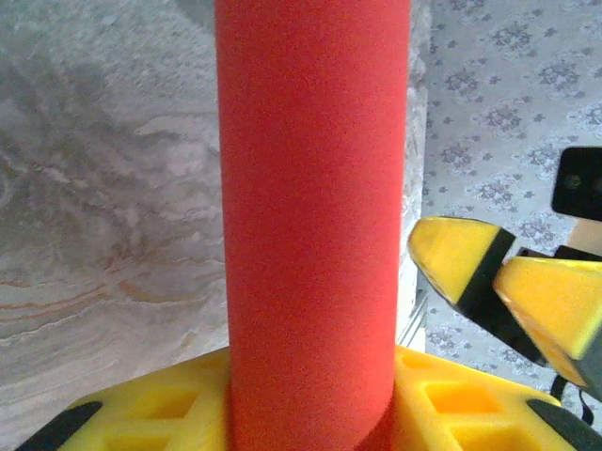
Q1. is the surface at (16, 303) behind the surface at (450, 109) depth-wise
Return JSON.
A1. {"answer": false}

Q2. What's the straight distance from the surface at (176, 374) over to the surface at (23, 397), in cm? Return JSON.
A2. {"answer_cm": 8.7}

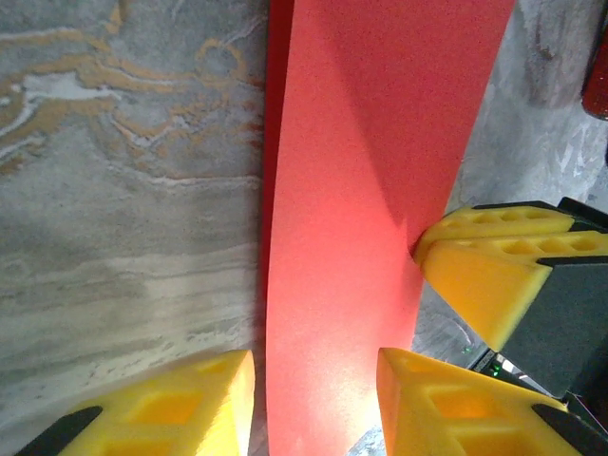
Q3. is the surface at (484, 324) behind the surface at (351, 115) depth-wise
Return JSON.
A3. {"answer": true}

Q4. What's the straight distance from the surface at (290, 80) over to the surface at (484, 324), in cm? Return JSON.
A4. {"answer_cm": 10.4}

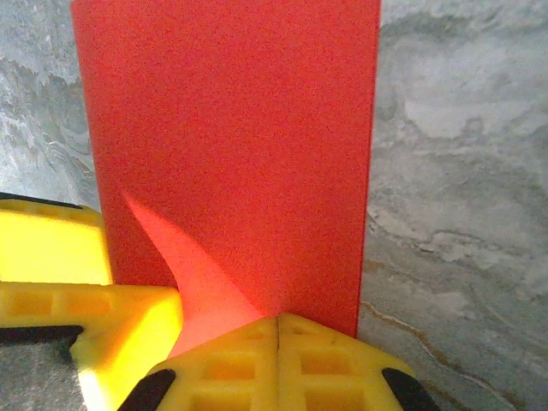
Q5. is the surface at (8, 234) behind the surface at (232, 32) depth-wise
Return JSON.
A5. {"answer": true}

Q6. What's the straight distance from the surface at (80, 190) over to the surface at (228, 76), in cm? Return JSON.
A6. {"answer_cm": 13.9}

